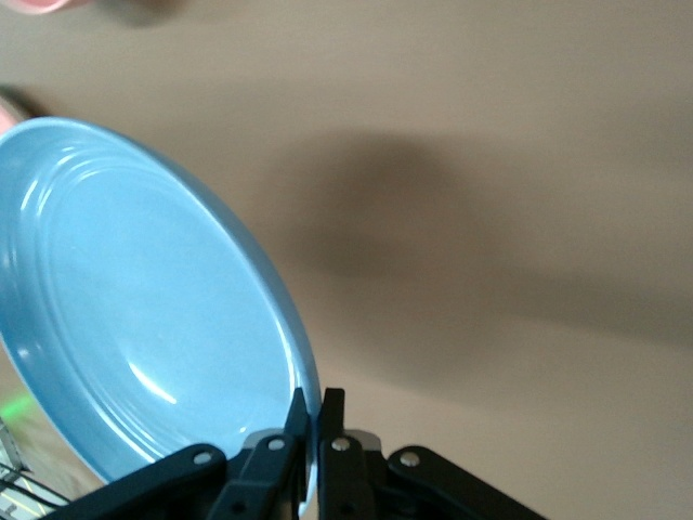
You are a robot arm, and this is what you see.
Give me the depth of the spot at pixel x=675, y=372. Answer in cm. It's roughly 25.8 centimeters from the lens.
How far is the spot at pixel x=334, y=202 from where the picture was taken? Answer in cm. Maybe 30.8 centimeters.
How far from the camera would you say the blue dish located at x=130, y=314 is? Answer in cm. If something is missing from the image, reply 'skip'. 20.4 centimeters, roughly.
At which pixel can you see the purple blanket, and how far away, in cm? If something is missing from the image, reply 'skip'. skip
